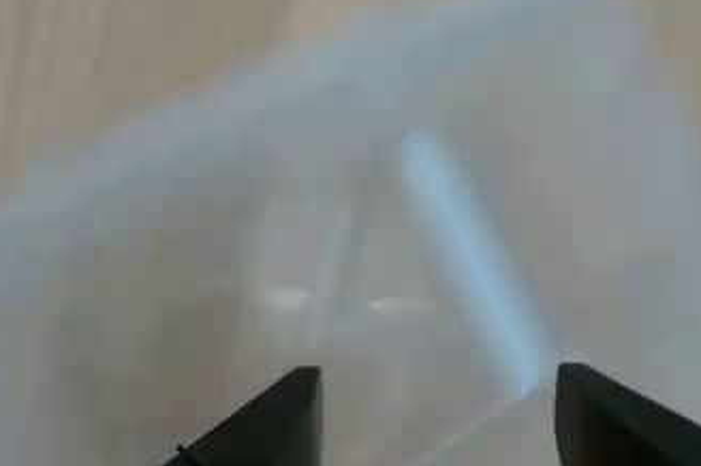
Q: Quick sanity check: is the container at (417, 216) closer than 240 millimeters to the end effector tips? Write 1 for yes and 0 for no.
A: 1
